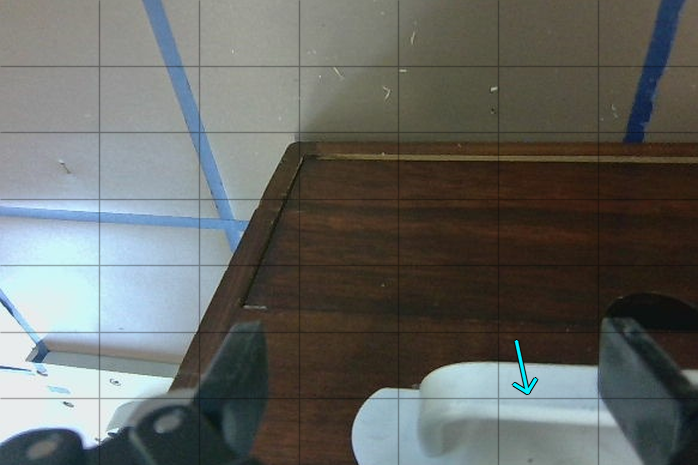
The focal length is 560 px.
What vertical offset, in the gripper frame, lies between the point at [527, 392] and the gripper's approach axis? down by 2.2 centimetres
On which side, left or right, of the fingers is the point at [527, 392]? right
